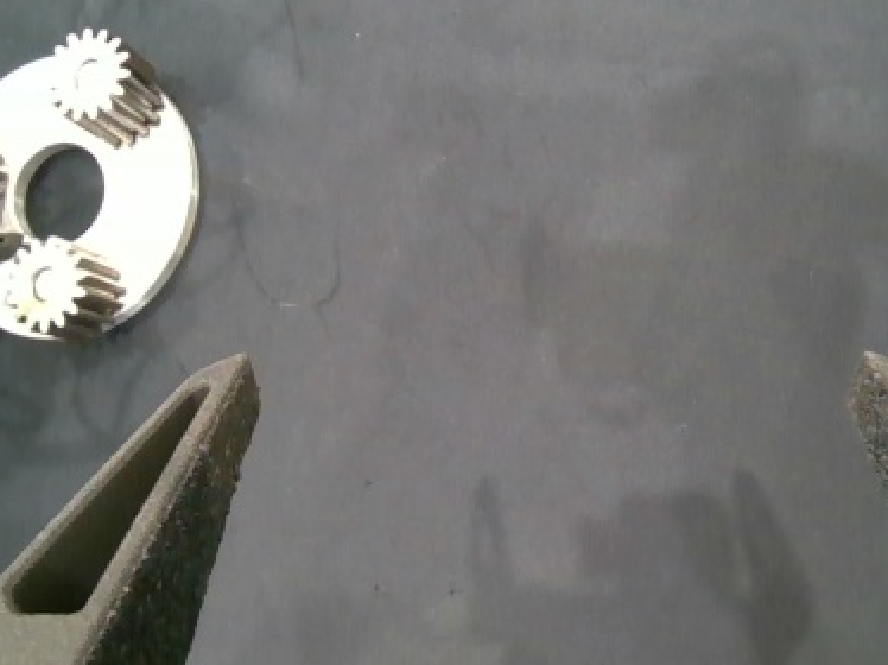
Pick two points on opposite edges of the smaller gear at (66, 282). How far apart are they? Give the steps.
Physical size: about 4.0 cm
Edges: (43, 330), (84, 249)
Size in pixels = sqrt((84 - 43)^2 + (330 - 249)^2) = 91 px
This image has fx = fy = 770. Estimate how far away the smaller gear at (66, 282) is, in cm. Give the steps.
Depth = focal length * physical size / size in pixels = 770 * 4.0 / 91 = 33.8 cm
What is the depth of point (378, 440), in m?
0.336
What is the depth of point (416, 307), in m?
0.337
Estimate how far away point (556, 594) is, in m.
0.316
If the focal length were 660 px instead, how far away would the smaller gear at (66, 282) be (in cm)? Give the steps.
Depth = focal length * physical size / size in pixels = 660 * 4.0 / 91 = 29.0 cm
